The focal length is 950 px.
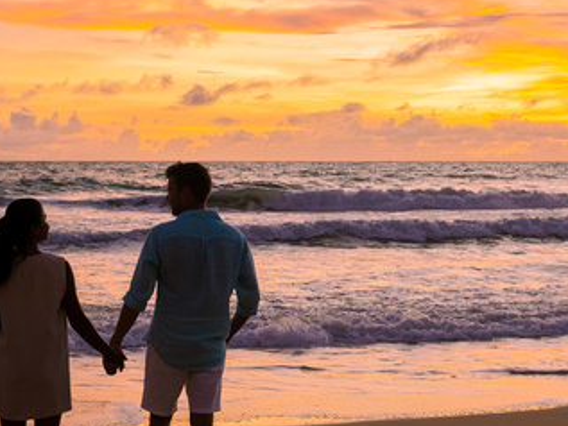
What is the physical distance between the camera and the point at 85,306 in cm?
1283

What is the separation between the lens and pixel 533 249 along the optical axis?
2427cm

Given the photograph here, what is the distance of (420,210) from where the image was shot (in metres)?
39.4

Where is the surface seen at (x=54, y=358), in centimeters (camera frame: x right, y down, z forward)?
(-111, 71, 449)

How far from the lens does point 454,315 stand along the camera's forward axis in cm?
1280

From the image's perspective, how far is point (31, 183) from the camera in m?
47.7

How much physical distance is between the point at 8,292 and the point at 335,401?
14.1 feet

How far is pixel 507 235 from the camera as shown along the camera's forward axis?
1121 inches

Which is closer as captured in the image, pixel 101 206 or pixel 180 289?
pixel 180 289

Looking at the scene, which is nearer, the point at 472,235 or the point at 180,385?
the point at 180,385

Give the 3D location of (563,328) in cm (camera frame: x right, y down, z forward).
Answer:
(361, 151, 1244)

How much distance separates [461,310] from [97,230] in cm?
1605

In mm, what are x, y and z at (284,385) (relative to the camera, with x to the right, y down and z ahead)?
(0, 1618, 8791)

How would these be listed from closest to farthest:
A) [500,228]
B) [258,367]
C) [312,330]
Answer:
[258,367] → [312,330] → [500,228]

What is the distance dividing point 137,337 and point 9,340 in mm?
6984

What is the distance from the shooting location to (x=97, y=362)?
9.73m

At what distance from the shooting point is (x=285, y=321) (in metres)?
11.8

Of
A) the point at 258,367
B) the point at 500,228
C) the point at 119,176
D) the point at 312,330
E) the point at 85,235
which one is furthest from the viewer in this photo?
the point at 119,176

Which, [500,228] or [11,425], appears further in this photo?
[500,228]

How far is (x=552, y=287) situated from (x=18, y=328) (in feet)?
42.7

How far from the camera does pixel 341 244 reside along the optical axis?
25063mm

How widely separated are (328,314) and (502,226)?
60.6 ft

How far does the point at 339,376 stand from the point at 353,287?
640cm
